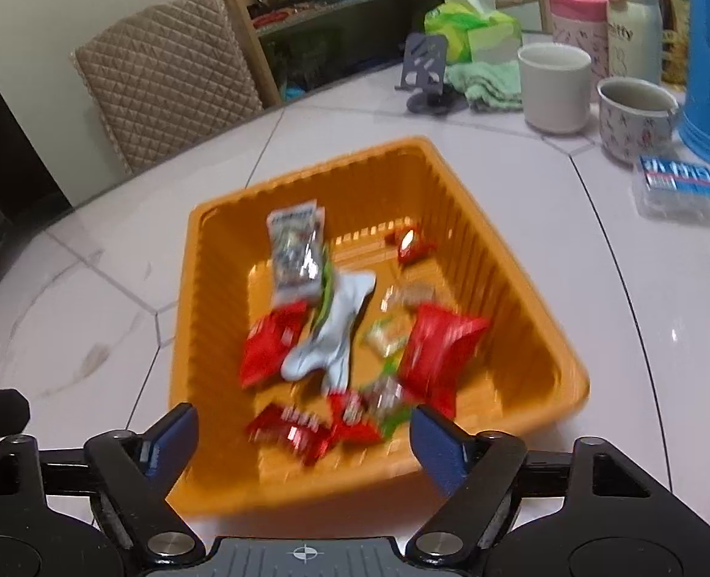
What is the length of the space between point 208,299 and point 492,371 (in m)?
0.204

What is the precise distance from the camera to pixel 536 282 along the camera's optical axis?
1.086ft

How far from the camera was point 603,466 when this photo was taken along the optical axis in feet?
0.258

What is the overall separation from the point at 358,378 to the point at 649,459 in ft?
0.656

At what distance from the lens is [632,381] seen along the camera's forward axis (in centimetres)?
25.6

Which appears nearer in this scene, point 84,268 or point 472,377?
point 472,377

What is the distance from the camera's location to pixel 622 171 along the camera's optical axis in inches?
15.57

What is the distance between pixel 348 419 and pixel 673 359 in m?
0.226

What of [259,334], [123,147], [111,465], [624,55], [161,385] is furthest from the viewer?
[123,147]

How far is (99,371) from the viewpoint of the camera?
364 mm

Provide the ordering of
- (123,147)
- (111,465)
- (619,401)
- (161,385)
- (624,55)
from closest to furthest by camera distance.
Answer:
(111,465), (619,401), (161,385), (624,55), (123,147)

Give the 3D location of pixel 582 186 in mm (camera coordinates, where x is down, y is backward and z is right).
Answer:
(-98, -394, 221)

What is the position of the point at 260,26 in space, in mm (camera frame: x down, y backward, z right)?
(-625, -943, -208)

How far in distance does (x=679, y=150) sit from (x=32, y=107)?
1.610 m

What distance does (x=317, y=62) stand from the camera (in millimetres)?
1372

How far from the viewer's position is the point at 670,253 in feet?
1.036

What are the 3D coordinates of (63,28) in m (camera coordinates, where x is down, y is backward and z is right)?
(-0.804, -1.006, -0.849)

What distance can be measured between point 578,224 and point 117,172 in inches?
58.18

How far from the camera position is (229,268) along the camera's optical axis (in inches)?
14.89

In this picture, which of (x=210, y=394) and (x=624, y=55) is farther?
(x=624, y=55)

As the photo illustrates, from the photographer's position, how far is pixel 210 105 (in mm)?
1137

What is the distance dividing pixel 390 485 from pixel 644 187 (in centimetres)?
32.5

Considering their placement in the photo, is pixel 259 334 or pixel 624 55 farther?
pixel 624 55
